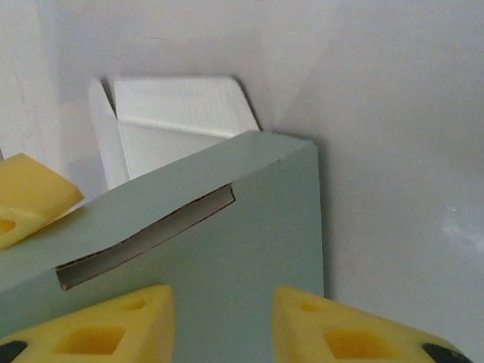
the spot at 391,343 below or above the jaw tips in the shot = below
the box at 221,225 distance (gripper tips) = 2 centimetres
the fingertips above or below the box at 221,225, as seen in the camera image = below
